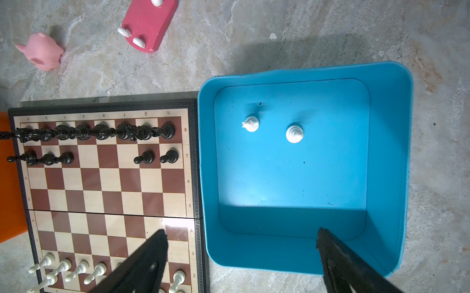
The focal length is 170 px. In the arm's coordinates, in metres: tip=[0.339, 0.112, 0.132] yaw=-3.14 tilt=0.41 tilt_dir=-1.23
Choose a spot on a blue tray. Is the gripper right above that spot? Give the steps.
Blue tray: pixel (279, 188)
Where the gripper would land: (253, 177)
Gap right in the image ≈ 0.034 m
Gap up in the image ≈ -0.012 m
Image right, in the arm's axes = (cos(yaw), sin(yaw)) = (cos(-3.14), sin(-3.14)) = (-1.000, -0.002)
Image up, in the arm's axes = (-sin(yaw), cos(yaw)) = (0.002, -1.000)
Move = gap right × image right + gap up × image up = 0.034 × (-1.000, -0.002) + (-0.012) × (0.002, -1.000) = (-0.034, 0.012) m
Goal = tip + move = (0.339, 0.112) + (-0.034, 0.012) = (0.305, 0.124) m
Distance to move = √((-0.034)² + 0.012²) = 0.036 m
Lined up (within 0.02 m)? 0.036 ≥ 0.02, so no
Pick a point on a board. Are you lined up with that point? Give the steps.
Board: pixel (134, 199)
Where the gripper would land: (253, 177)
Gap right in the image ≈ -0.162 m
Gap up in the image ≈ -0.032 m
Image right, in the arm's axes = (cos(yaw), sin(yaw)) = (cos(-3.14), sin(-3.14)) = (-1.000, -0.002)
Image up, in the arm's axes = (-sin(yaw), cos(yaw)) = (0.002, -1.000)
Move = gap right × image right + gap up × image up = -0.162 × (-1.000, -0.002) + (-0.032) × (0.002, -1.000) = (0.162, 0.032) m
Goal = tip + move = (0.339, 0.112) + (0.162, 0.032) = (0.501, 0.144) m
Distance to move = √(0.162² + 0.032²) = 0.165 m
Lined up (within 0.02 m)? 0.165 ≥ 0.02, so no
